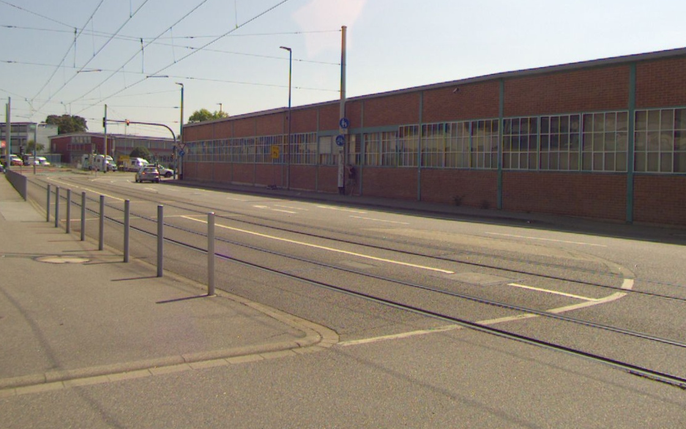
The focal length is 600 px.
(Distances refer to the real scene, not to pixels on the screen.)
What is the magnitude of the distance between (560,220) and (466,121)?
22.4ft

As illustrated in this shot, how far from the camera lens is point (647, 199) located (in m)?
20.5

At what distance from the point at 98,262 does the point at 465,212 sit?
16553 mm

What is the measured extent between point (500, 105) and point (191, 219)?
1446 cm

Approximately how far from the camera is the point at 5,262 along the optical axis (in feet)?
24.7

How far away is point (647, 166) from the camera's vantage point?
20.4 meters

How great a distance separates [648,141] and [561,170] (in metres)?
2.96

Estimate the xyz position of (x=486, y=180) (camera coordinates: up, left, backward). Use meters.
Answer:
(1.39, -5.73, -25.39)

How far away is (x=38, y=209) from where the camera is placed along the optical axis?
16847mm

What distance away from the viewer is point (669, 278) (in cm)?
887

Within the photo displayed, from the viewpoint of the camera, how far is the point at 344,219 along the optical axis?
1696cm

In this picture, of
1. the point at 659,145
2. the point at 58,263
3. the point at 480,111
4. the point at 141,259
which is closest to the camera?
the point at 58,263

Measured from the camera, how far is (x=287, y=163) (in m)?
40.7

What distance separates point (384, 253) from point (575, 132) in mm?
14441

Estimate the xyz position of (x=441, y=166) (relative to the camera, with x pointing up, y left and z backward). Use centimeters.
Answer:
(209, -434, -2773)

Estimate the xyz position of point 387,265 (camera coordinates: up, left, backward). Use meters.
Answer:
(-0.70, -0.61, -9.08)

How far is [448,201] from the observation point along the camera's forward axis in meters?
26.9

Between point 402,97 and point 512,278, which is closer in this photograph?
point 512,278

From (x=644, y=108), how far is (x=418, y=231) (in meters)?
10.8

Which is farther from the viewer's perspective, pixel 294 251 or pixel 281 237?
pixel 281 237

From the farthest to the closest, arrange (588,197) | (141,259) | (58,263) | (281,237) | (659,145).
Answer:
(588,197) → (659,145) → (281,237) → (141,259) → (58,263)

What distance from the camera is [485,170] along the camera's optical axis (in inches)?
1001
